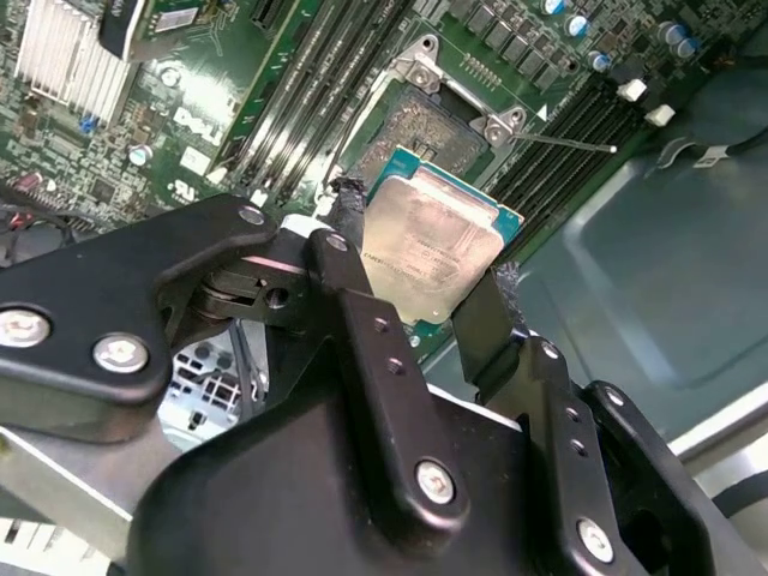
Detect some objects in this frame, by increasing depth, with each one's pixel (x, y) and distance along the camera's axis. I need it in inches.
- black memory slot: [390, 21], 8.4 in
- black memory slot: [349, 33], 8.4 in
- silver metal heatsink: [61, 55], 8.5 in
- green motherboard: [118, 113], 9.3 in
- metal CPU socket: [415, 123], 9.3 in

